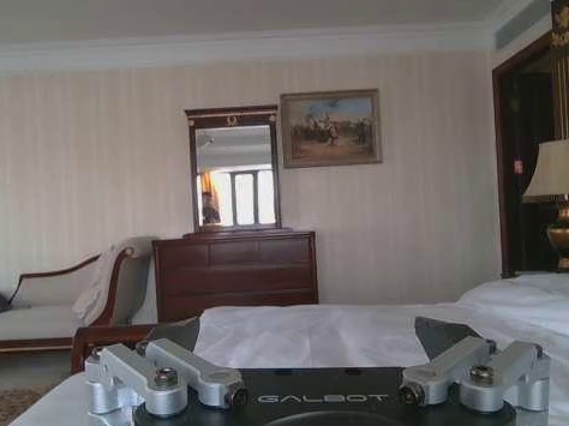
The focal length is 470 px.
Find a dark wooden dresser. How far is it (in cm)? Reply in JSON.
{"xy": [263, 267], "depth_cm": 336.0}
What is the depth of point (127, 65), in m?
3.808
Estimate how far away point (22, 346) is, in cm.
307.4
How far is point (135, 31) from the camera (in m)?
3.610
